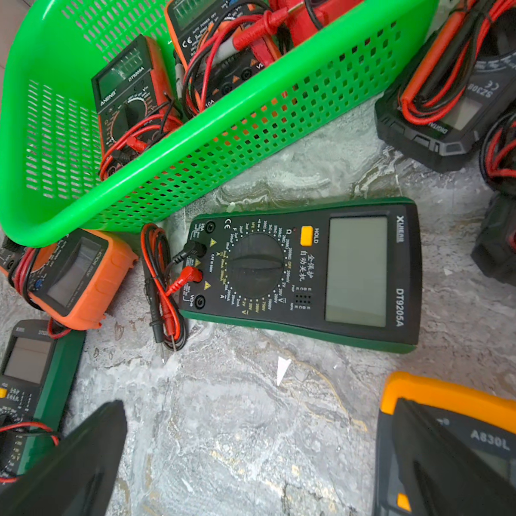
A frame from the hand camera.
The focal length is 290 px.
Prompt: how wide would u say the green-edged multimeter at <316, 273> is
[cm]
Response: 7.9cm.

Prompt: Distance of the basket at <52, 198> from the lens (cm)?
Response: 26.1cm.

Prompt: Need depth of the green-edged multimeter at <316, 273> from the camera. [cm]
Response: 18.9cm.

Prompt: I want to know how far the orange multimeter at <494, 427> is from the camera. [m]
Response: 0.133m.

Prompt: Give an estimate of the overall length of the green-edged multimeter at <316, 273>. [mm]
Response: 149mm.

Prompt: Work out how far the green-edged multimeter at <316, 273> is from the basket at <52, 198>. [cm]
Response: 24.4cm.

